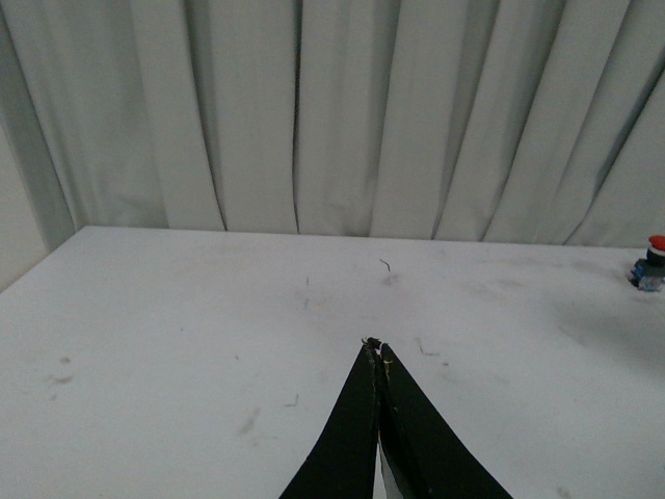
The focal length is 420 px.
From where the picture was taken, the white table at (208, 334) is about 45 centimeters away.
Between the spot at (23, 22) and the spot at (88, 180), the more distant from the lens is the spot at (88, 180).
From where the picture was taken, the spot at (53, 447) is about 33 centimeters away.
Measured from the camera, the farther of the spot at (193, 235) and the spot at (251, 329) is the spot at (193, 235).
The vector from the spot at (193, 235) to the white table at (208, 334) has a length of 20 centimeters.
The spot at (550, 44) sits 51 centimeters from the camera.
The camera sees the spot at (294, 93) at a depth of 54 centimeters.
